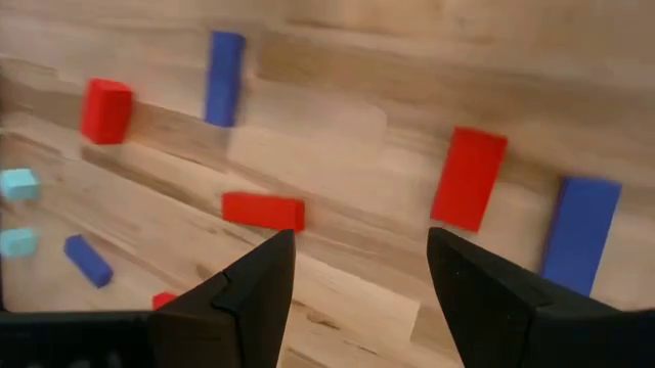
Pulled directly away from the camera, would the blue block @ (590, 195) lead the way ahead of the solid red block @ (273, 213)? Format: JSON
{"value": "no"}
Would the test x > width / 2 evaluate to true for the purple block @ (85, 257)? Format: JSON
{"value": "no"}
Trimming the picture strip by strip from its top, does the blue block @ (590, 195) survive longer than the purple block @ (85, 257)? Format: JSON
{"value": "no"}
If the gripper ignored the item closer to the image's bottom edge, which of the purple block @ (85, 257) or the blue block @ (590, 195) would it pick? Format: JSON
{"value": "the blue block"}
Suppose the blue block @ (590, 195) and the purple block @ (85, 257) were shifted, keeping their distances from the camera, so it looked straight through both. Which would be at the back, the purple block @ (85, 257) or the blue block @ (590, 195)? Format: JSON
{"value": "the purple block"}
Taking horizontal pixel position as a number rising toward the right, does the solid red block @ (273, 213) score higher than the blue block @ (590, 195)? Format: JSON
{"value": "no"}
